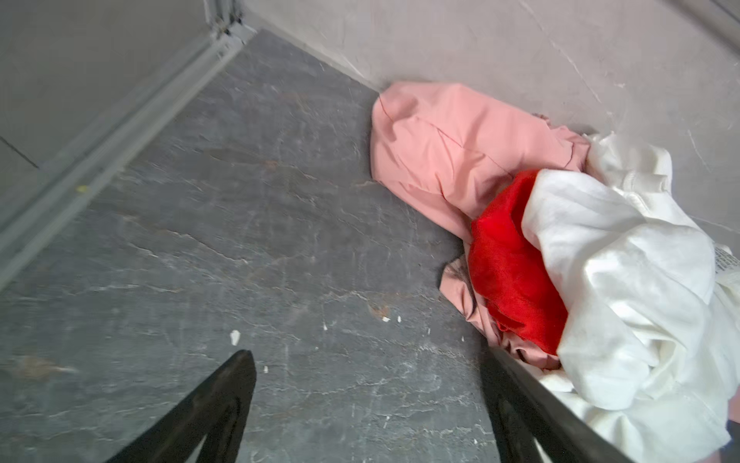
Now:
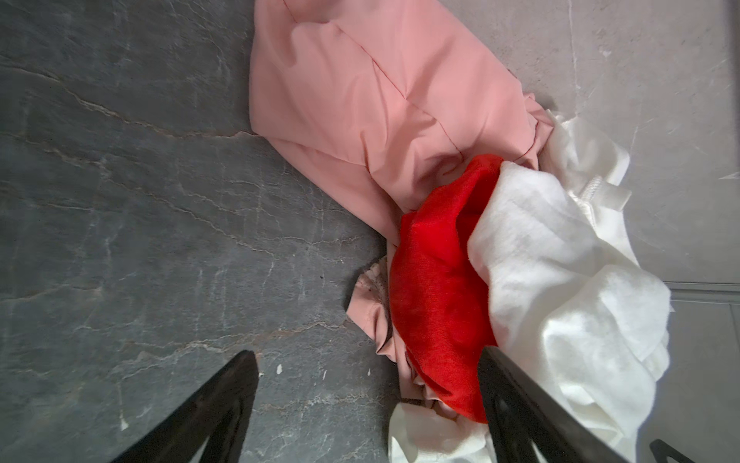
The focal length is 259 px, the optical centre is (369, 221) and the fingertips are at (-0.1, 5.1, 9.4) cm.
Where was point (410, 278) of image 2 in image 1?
[481, 253]
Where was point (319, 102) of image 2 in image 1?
[409, 158]
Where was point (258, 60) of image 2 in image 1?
[376, 142]
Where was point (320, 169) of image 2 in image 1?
[413, 196]
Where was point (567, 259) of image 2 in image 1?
[604, 224]
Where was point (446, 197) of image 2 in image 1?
[499, 200]
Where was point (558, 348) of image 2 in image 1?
[602, 280]
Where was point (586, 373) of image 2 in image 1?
[629, 294]
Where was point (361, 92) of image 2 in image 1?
[433, 148]
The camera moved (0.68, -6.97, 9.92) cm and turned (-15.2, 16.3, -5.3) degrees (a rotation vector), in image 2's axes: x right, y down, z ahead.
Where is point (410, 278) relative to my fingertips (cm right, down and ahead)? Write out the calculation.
Match in image 1: (481, 253)
Lens distortion: small
With the camera's turn undone = (481, 253) rotated by (15.2, -16.3, 5.3) degrees = (401, 190)
Disparity in y = 190 - 278 = -88 px
Pixels from centre = 190 - 221 = -31 px
Depth = (focal length × move down - pixels from centre × move ahead) / disparity = (259 × (-6.97) - (-31) × 9.92) / (-88) = (-1805.23 - (-307.52)) / (-88) = -1497.71 / (-88) = 17.0 cm
Right of the camera ≈ 2.7 cm
Down from the camera ≈ 3.5 cm
From the fingertips = (right, down, depth) - fingertips = (2.7, 3.5, 17.0) - (-0.1, 5.1, 9.4) = (2.8, -1.6, 7.6) cm
If I closed now, would that point be between the fingertips? no
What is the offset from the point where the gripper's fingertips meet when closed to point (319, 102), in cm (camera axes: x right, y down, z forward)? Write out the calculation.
Match in image 1: (409, 158)
Lens distortion: small
With the camera's turn undone = (409, 158) rotated by (15.2, -16.3, 5.3) degrees = (344, 80)
Disparity in x = 344 - 319 = 25 px
Pixels from centre = 344 - 369 = -25 px
Depth = (focal length × move right - pixels from centre × move ahead) / disparity = (259 × 0.68 - (-25) × 9.92) / 25 = (176.12 - (-248)) / 25 = 424.12 / 25 = 17.0 cm
Right of the camera ≈ -3.3 cm
Down from the camera ≈ -7.3 cm
From the fingertips = (right, down, depth) - fingertips = (-3.3, -7.3, 17.0) - (-0.1, 5.1, 9.4) = (-3.2, -12.4, 7.6) cm
If I closed now, would that point be between the fingertips? no
